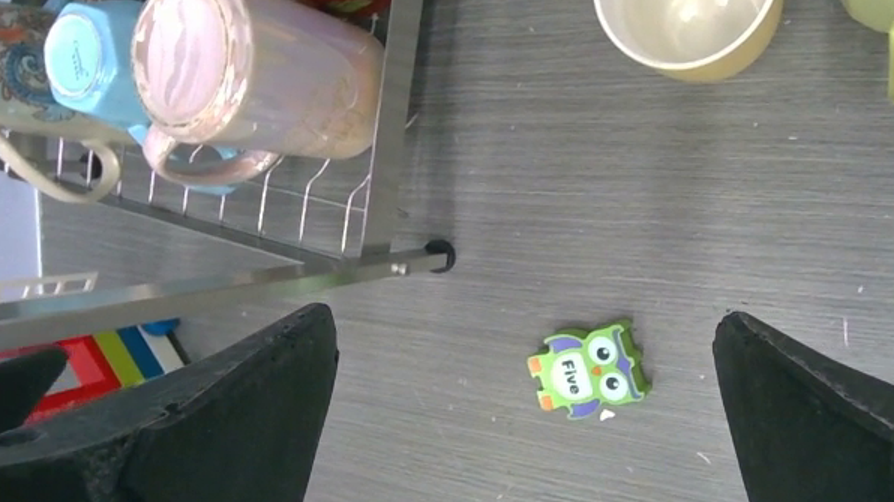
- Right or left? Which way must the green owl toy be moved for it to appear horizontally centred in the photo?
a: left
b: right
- a: left
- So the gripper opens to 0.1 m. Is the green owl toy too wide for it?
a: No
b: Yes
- a: No
